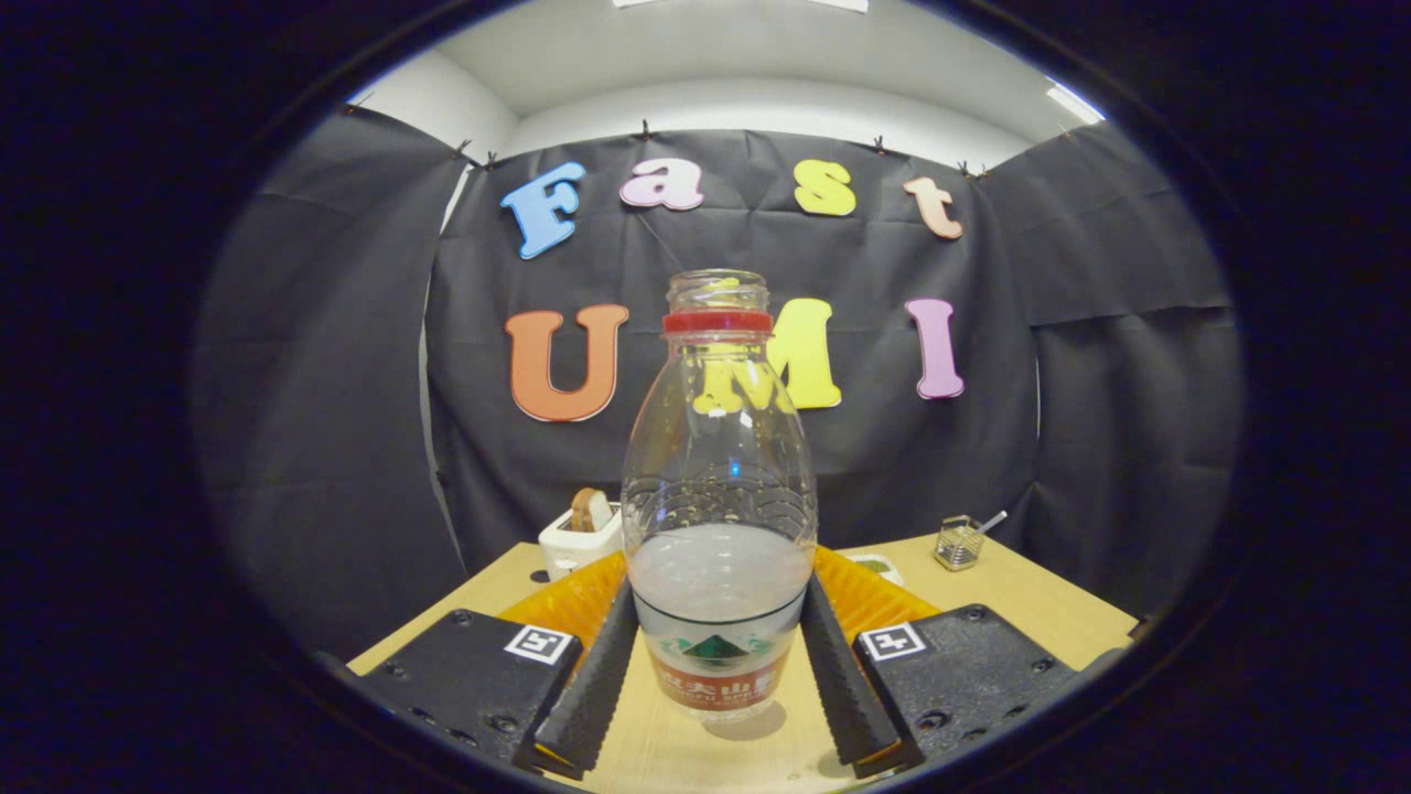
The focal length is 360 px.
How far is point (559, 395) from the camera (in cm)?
75.6
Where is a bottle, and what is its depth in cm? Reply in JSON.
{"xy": [718, 472], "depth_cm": 9.3}
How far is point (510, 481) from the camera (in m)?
0.749
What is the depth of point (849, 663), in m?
0.062
